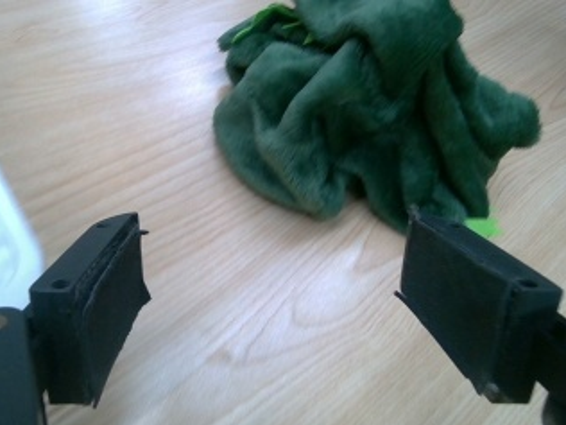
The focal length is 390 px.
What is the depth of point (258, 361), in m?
0.161
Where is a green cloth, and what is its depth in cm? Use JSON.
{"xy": [360, 112], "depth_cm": 17.4}
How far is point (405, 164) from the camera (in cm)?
19.2
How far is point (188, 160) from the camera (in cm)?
22.6
